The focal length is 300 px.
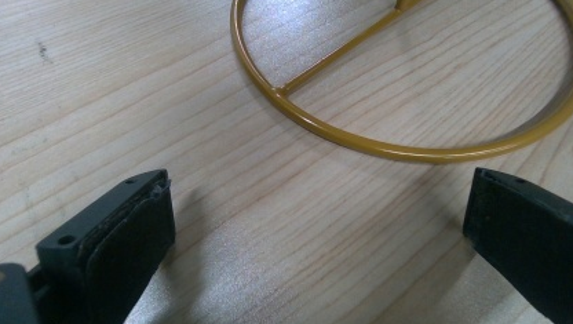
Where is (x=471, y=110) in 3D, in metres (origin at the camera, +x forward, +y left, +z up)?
(0.152, -0.095, 0.026)

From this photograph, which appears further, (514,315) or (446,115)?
(446,115)

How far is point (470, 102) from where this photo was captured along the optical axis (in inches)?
6.08

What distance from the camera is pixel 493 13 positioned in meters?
0.184

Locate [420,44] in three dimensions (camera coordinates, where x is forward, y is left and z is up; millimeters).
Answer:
(167, -76, 66)

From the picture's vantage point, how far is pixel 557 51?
0.169 meters

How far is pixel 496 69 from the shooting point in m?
0.164

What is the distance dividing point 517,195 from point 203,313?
10.7 cm

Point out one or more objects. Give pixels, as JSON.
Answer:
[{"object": "gold metal ring", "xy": [339, 134]}]

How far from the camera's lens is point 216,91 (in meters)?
0.159

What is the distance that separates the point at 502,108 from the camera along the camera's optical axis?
6.04 inches

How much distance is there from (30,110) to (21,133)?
0.014 m

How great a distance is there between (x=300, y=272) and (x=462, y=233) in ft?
0.224

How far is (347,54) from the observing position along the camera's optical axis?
0.164m

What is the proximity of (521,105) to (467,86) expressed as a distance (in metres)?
0.028

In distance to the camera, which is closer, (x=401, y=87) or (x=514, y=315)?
(x=514, y=315)

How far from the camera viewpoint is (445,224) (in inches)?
4.88

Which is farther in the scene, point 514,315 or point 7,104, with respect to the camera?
point 7,104
